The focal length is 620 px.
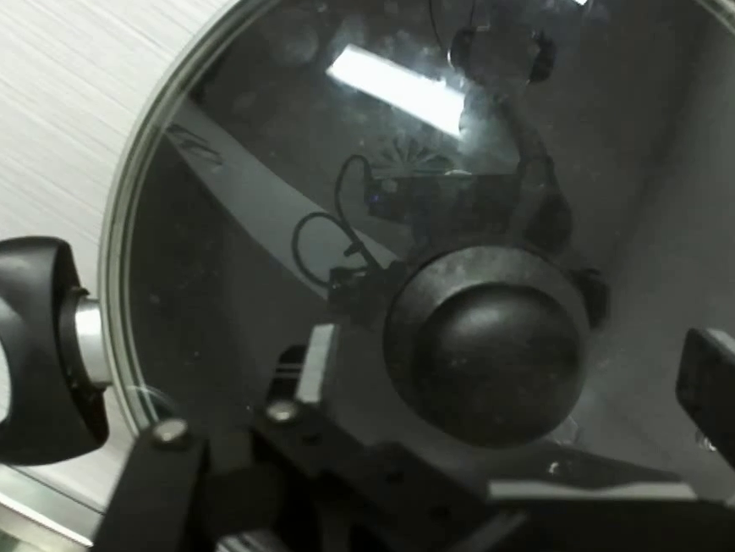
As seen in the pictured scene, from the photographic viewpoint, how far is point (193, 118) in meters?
0.20

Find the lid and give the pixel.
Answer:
(688,174)

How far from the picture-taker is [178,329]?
22.0cm

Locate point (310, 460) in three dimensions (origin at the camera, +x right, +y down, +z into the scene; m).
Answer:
(-0.009, 0.030, 0.102)

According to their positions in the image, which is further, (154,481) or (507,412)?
(507,412)

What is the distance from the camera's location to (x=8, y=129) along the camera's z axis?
1.014ft

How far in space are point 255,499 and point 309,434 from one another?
0.02 metres

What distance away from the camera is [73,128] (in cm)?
30.7

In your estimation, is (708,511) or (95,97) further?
(95,97)

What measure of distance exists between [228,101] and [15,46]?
0.17 m

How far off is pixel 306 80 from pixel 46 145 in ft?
0.60

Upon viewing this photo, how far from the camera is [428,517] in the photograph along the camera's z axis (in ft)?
0.27

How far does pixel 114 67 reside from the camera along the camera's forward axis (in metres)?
0.30

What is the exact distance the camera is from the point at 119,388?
22.8 centimetres

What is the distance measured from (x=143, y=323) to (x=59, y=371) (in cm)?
4.0

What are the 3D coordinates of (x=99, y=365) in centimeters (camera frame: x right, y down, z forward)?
(-10.0, 3.3, 23.6)

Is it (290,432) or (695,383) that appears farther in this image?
(695,383)

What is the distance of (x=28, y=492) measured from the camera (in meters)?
0.35
